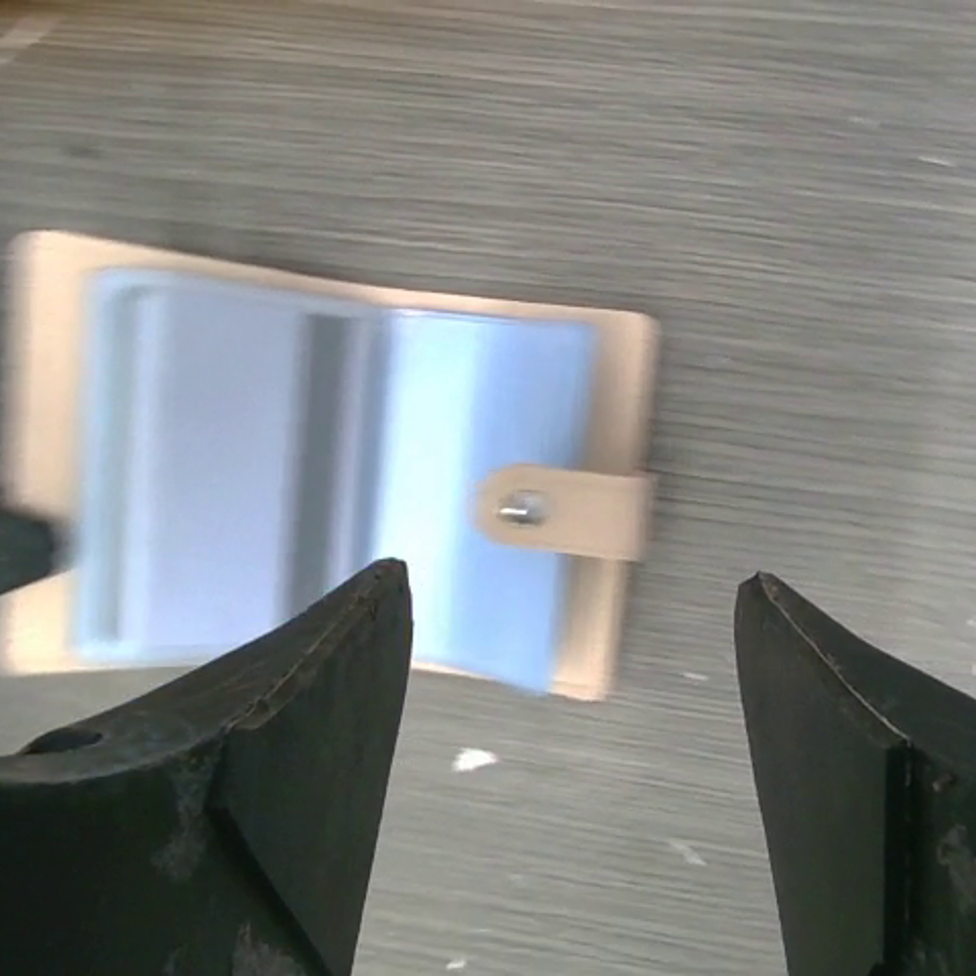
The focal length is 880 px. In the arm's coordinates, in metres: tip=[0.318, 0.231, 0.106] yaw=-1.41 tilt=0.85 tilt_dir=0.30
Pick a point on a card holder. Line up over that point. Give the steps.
Card holder: pixel (275, 425)
Spot straight below the gripper: (615, 549)
Offset right in the image ≈ -0.085 m
Offset up in the image ≈ 0.029 m
Image right, in the arm's axes = (cos(yaw), sin(yaw)) = (cos(-1.41), sin(-1.41)) = (0.160, -0.987)
Image up, in the arm's axes = (-sin(yaw), cos(yaw)) = (0.987, 0.160)
Move = offset right × image right + offset up × image up = -0.085 × (0.160, -0.987) + 0.029 × (0.987, 0.160) = (0.015, 0.089) m
New position = tip + move = (0.318, 0.231) + (0.015, 0.089) = (0.333, 0.320) m
Distance to move = √(0.015² + 0.089²) = 0.090 m
Lined up already (within 0.02 m)? 0.090 ≥ 0.02, so no
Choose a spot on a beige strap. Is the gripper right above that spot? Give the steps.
Beige strap: pixel (556, 509)
Spot straight below the gripper: (615, 549)
Offset right in the image ≈ -0.014 m
Offset up in the image ≈ 0.009 m
Image right, in the arm's axes = (cos(yaw), sin(yaw)) = (cos(-1.41), sin(-1.41)) = (0.160, -0.987)
Image up, in the arm's axes = (-sin(yaw), cos(yaw)) = (0.987, 0.160)
Move = offset right × image right + offset up × image up = -0.014 × (0.160, -0.987) + 0.009 × (0.987, 0.160) = (0.007, 0.015) m
New position = tip + move = (0.318, 0.231) + (0.007, 0.015) = (0.325, 0.246) m
Distance to move = √(0.007² + 0.015²) = 0.017 m
Lined up (within 0.02 m)? 0.017 < 0.02, so yes
